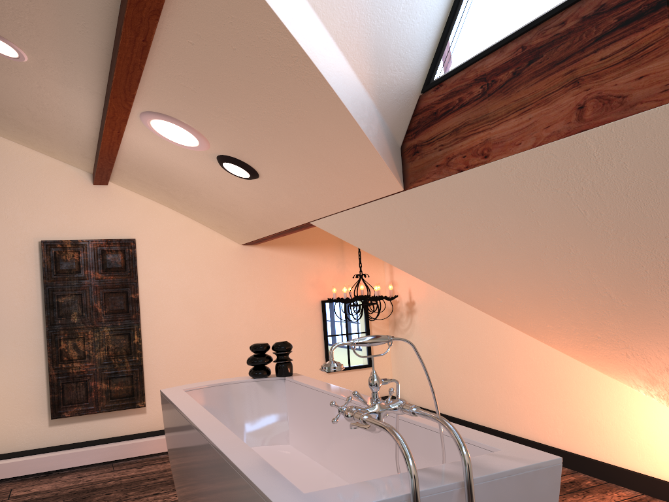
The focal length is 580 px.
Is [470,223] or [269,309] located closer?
[470,223]

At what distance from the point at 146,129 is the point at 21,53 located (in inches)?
25.2

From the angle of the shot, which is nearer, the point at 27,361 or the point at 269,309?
the point at 27,361

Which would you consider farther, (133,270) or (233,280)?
(233,280)

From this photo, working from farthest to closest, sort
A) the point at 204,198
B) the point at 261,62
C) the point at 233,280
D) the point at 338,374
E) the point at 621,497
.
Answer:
the point at 338,374, the point at 233,280, the point at 204,198, the point at 621,497, the point at 261,62

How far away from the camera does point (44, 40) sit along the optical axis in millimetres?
2362

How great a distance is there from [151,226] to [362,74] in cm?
287

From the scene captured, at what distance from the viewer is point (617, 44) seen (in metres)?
1.51

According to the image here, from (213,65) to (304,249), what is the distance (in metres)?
3.01

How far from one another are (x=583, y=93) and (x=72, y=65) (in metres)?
2.07

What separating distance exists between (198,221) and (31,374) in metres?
1.64

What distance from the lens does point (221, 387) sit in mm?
3306

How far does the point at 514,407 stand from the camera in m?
3.89

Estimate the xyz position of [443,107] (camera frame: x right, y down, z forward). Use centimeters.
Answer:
(41, -63, 219)

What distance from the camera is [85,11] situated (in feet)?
6.64

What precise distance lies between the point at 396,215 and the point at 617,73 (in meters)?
1.25

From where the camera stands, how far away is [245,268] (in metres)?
4.81

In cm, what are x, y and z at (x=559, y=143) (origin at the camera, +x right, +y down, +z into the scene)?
(66, -38, 169)

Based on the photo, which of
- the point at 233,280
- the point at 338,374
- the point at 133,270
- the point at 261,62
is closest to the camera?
the point at 261,62

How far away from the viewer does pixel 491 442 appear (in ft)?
5.93

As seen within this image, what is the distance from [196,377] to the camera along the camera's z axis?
15.1ft

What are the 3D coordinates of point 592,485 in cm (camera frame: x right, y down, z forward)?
(142, 116, 318)

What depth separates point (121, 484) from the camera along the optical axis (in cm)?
368
